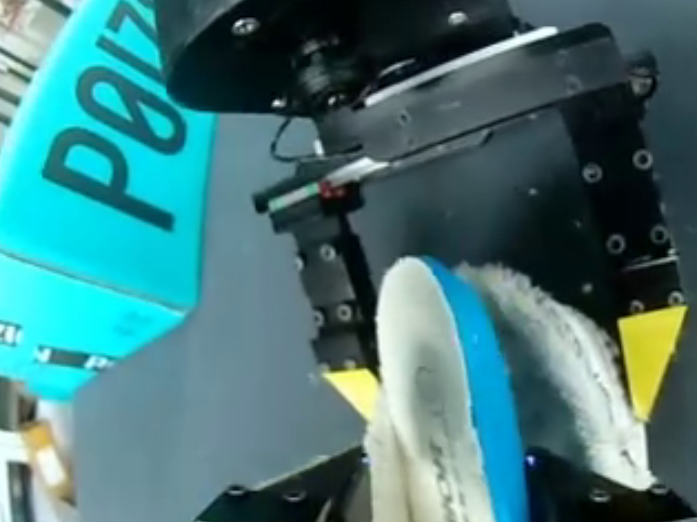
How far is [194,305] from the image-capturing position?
0.30 meters

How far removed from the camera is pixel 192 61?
0.305 feet

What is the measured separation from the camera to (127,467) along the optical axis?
32.5 cm

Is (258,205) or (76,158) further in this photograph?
(76,158)

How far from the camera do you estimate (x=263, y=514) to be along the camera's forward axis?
0.08m

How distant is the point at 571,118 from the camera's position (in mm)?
108

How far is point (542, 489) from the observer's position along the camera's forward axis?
0.08m

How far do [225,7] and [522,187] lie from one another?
5.49 inches

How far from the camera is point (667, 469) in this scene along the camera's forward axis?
114mm

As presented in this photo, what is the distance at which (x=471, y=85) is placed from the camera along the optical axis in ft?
0.36

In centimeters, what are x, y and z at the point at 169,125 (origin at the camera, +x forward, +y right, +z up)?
(33.0, -13.9, 10.2)

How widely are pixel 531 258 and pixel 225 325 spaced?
186 millimetres

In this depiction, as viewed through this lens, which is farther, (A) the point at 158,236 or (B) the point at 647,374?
(A) the point at 158,236

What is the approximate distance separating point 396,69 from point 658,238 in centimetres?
8.2

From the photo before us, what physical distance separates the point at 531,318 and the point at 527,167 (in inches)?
3.49

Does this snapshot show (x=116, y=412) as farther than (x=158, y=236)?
Yes

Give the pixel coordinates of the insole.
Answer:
(458,478)

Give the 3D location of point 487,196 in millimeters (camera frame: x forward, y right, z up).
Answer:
(190, 57, 27)
